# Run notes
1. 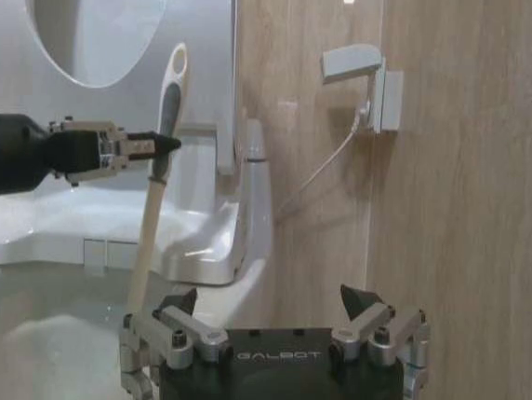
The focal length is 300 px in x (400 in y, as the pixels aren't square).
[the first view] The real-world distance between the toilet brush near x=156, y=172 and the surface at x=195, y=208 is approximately 11.1 cm.
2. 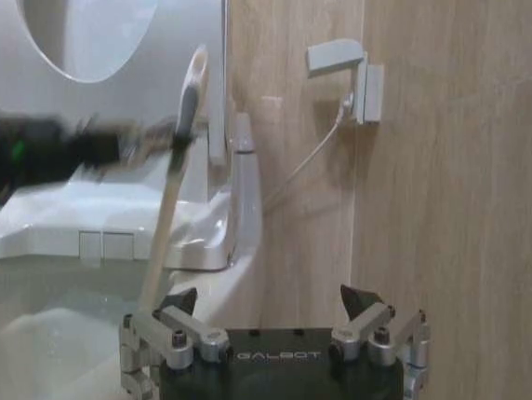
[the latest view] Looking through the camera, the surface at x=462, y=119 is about 37.0 cm away.
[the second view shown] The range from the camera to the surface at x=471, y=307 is 34.0 cm.
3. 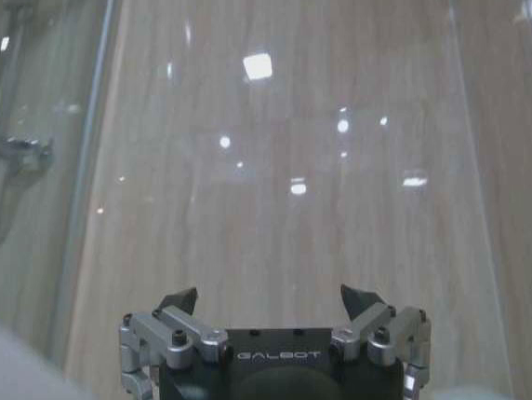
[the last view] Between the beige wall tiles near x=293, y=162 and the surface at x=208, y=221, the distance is 23.3 cm.
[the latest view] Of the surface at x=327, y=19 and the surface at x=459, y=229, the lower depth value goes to the surface at x=459, y=229.
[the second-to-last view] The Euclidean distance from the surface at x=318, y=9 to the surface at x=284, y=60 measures 12.2 cm.
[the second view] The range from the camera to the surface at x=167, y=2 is 38.8 cm.
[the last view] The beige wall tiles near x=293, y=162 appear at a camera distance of 71.5 cm.
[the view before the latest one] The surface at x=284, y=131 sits 76.9 cm from the camera.
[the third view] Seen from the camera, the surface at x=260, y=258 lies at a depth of 67.5 cm.
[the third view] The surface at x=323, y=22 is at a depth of 81.6 cm.
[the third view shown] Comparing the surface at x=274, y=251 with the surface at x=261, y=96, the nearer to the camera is the surface at x=274, y=251.
